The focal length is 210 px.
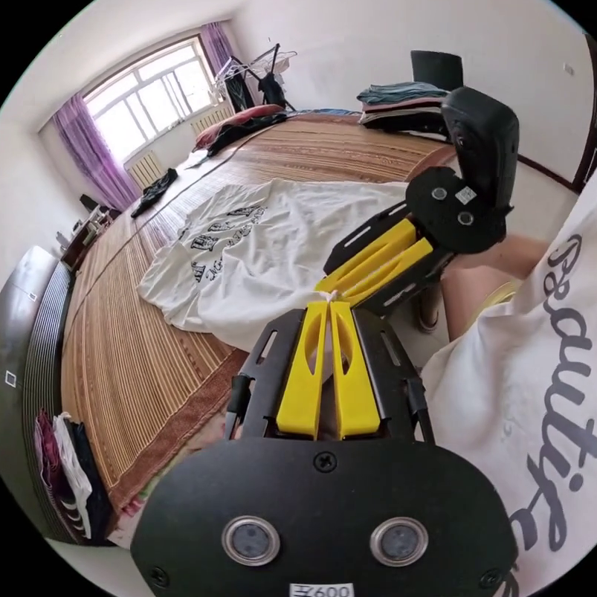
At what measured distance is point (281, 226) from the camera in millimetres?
827

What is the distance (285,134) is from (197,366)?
71.79 inches

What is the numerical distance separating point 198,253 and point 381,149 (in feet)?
3.628

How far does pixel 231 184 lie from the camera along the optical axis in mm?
1260

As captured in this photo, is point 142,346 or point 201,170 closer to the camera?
point 142,346

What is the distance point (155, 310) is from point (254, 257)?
1.748 feet

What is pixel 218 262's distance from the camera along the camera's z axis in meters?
0.834

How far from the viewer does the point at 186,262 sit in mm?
922

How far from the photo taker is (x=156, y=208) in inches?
62.63

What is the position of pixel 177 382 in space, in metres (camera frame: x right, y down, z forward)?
(-0.409, 0.272, 0.605)

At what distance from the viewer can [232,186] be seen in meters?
1.213

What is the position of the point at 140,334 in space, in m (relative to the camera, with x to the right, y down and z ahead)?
(-0.717, 0.153, 0.792)

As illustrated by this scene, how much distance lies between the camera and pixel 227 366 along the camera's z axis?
580mm

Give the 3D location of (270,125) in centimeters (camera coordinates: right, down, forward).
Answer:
(-34.0, -179.0, 175.1)

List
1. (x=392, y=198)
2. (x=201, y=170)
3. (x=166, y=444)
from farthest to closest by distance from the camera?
(x=201, y=170) → (x=392, y=198) → (x=166, y=444)

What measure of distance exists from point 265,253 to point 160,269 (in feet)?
2.144

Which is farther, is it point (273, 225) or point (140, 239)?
point (140, 239)

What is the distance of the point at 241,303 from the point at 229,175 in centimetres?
119.0

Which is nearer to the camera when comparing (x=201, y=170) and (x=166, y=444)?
(x=166, y=444)

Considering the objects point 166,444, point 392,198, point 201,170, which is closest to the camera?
point 166,444

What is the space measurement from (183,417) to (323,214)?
86.6 cm

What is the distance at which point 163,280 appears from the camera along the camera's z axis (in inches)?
36.39

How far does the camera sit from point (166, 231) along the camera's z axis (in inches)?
47.61
